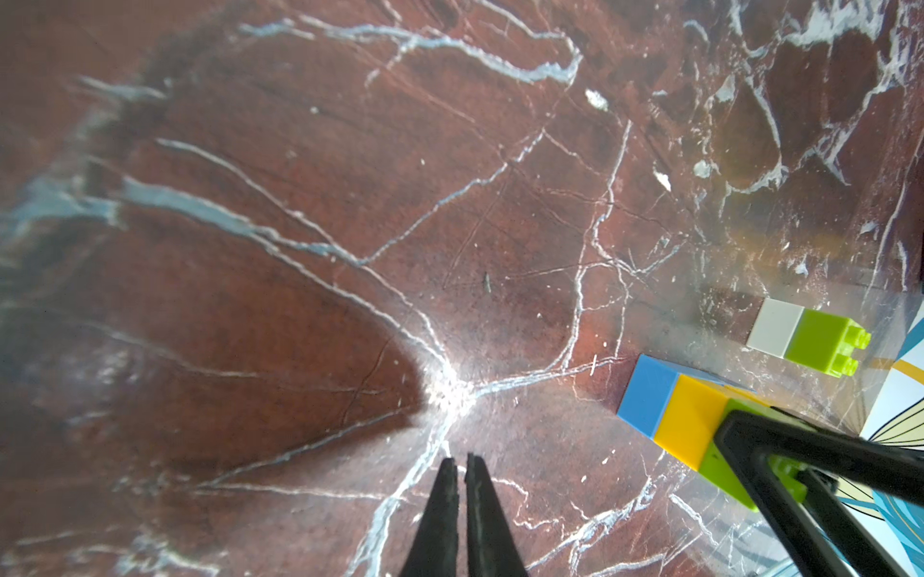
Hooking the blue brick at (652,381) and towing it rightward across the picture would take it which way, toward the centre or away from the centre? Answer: away from the centre
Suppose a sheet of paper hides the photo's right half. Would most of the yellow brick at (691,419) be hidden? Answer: yes
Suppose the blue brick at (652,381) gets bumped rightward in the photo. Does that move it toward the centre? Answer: no
